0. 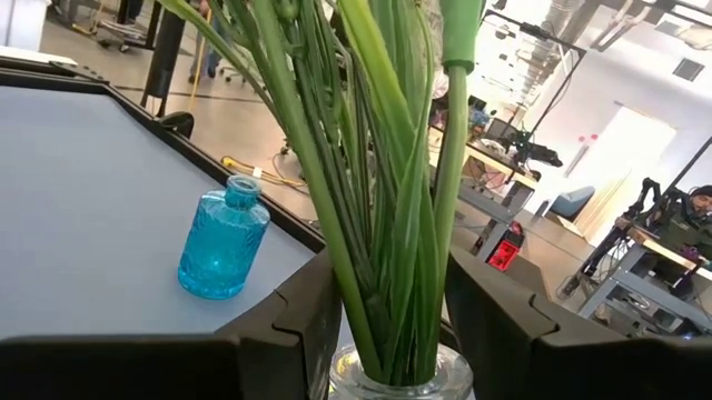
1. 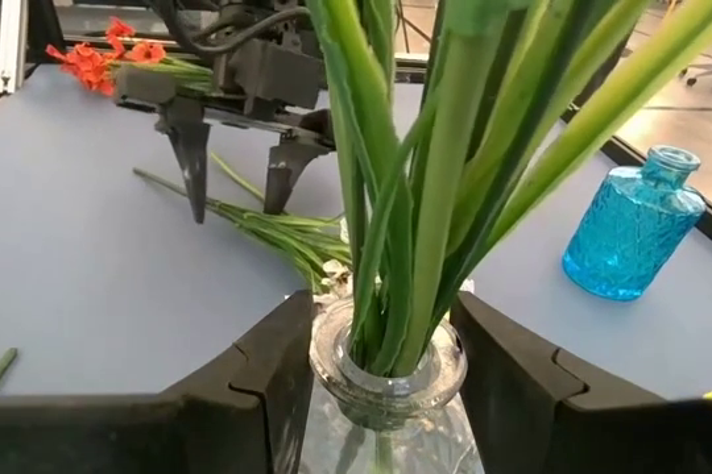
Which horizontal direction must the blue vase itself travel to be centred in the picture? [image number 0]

right

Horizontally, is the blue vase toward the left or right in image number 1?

right

